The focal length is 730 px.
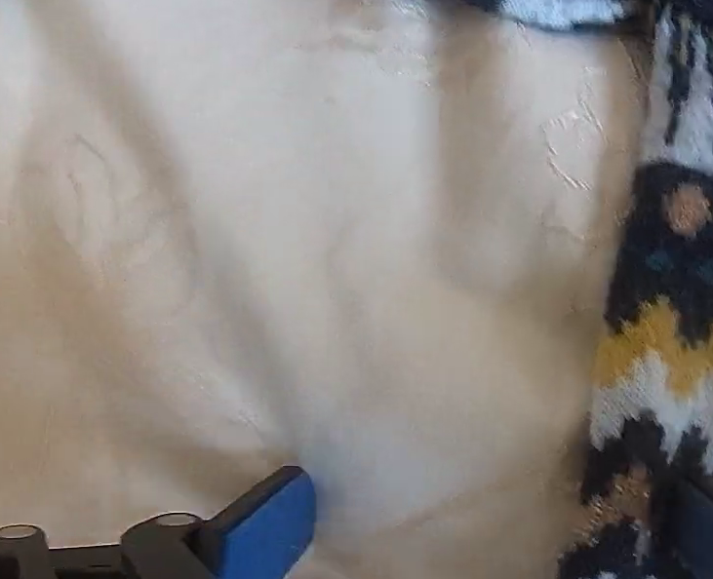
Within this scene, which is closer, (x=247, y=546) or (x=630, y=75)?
(x=247, y=546)

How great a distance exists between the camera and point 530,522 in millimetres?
157

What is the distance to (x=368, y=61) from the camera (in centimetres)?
17.9

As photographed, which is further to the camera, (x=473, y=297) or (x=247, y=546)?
(x=473, y=297)

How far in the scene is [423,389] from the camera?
164mm

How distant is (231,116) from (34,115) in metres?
0.061

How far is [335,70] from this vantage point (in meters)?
0.180

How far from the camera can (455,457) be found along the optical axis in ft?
0.525

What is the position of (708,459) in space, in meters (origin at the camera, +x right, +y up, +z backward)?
(0.078, -0.038, -0.146)

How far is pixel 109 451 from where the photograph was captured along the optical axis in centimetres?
16.7

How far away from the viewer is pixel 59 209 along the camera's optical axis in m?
0.180

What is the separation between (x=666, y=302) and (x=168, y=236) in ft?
0.391

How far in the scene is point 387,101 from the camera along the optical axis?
17.7cm

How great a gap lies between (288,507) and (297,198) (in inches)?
3.06

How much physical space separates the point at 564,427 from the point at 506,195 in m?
0.056

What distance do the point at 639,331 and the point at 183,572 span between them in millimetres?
111

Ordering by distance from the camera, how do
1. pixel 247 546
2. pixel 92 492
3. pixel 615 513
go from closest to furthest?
1. pixel 247 546
2. pixel 615 513
3. pixel 92 492

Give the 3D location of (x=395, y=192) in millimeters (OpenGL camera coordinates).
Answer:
(9, 23, -174)

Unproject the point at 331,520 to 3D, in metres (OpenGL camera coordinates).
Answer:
(-0.007, -0.052, -0.160)

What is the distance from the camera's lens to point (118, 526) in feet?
0.531

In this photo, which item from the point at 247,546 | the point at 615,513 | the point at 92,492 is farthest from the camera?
the point at 92,492

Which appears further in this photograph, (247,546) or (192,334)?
(192,334)

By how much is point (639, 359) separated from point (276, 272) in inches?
3.37
